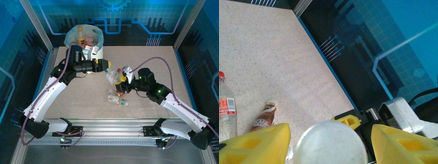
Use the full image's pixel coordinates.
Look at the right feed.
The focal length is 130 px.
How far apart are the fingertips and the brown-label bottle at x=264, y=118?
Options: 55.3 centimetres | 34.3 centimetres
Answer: 34.3 centimetres
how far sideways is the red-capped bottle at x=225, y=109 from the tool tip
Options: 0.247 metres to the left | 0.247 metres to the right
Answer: 0.247 metres to the left
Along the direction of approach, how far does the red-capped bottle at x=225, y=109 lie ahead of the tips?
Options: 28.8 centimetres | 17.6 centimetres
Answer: 17.6 centimetres
